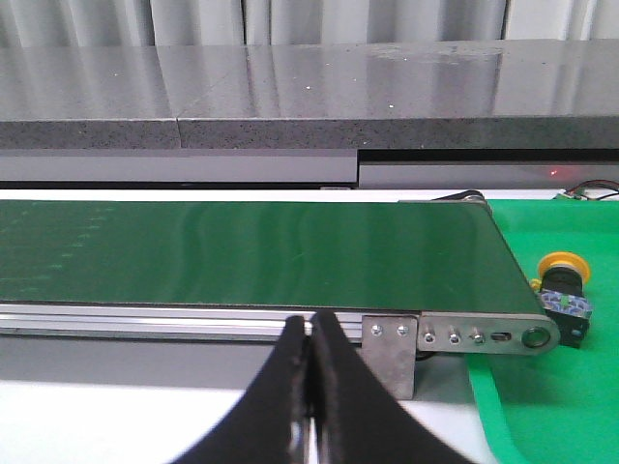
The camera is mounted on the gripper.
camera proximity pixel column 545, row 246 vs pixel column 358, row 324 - Pixel column 358, row 324.
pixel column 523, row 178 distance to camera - 595 millimeters.
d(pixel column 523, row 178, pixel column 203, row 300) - 455 millimeters.
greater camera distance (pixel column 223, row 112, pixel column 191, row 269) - Pixel column 223, row 112.
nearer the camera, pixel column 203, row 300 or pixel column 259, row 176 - Pixel column 203, row 300.
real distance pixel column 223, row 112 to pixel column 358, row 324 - 383 millimeters.
